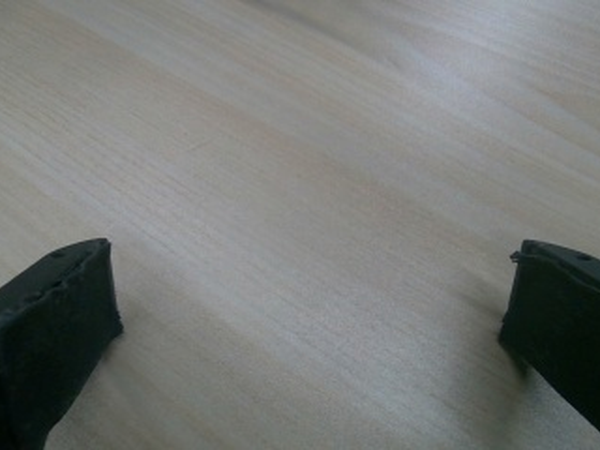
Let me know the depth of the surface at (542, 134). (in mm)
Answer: 130 millimeters
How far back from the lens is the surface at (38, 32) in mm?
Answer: 138 millimeters
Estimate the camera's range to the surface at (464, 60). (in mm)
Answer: 143 millimeters
